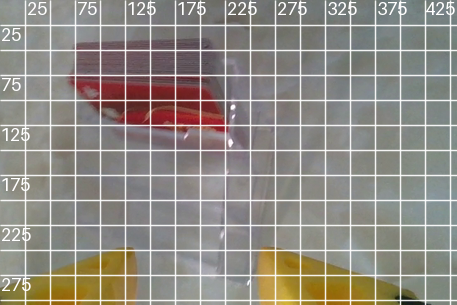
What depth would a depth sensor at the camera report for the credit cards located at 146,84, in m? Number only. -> 0.143
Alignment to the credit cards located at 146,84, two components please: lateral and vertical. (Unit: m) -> left 0.021 / up 0.033
